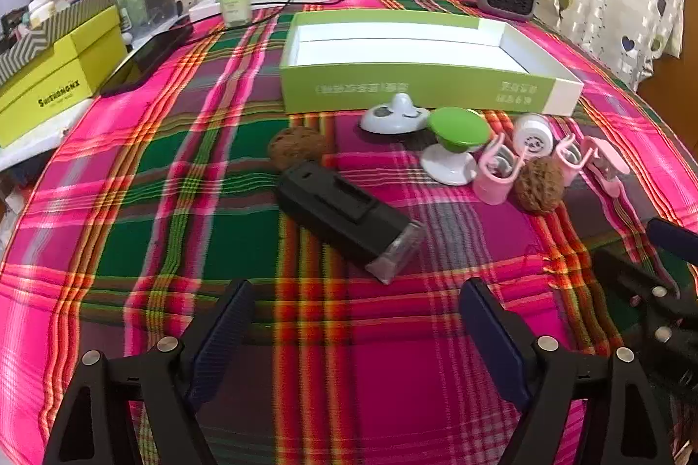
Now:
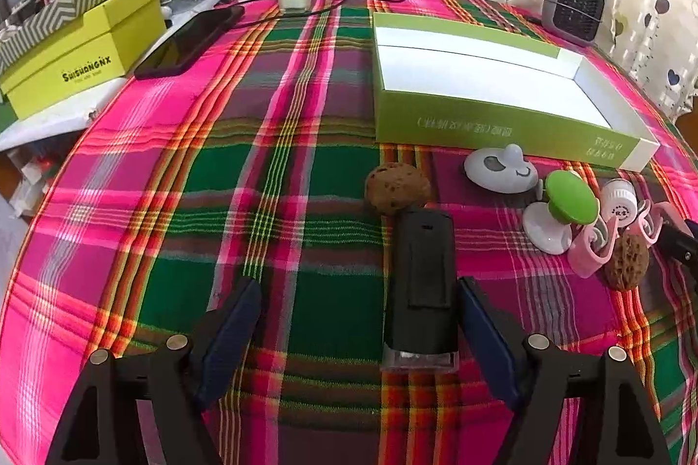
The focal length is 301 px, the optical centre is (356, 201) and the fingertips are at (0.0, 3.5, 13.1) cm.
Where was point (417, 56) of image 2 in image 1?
[337, 45]
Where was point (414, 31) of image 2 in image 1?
[335, 24]
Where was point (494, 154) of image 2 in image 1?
[384, 105]
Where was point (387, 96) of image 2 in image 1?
[286, 72]
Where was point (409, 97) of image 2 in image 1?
[305, 69]
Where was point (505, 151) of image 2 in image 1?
[394, 100]
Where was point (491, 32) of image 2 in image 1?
[412, 14]
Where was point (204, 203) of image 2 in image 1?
[150, 178]
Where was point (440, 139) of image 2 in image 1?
[341, 103]
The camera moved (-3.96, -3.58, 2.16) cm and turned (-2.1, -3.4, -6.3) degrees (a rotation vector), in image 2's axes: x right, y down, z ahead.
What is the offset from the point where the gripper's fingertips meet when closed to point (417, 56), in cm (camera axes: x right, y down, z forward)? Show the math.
In image 1: (337, 45)
Lens distortion: too large to triangulate
Depth by eye ≈ 24.6 cm
Right of the camera ≈ 5.5 cm
Down from the camera ≈ -13.1 cm
Offset = (right, down, depth) − fingertips = (5.5, -13.1, 24.6) − (0.0, 3.5, 13.1) = (5.5, -16.6, 11.5) cm
Between the fingers? no
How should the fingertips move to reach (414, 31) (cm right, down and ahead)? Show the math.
In image 1: (335, 24)
Lens distortion: too large to triangulate
Depth by eye ≈ 24.5 cm
Right of the camera ≈ 5.4 cm
Down from the camera ≈ -15.8 cm
Offset = (right, down, depth) − fingertips = (5.4, -15.8, 24.5) − (0.0, 3.5, 13.1) = (5.4, -19.3, 11.4) cm
Between the fingers? no
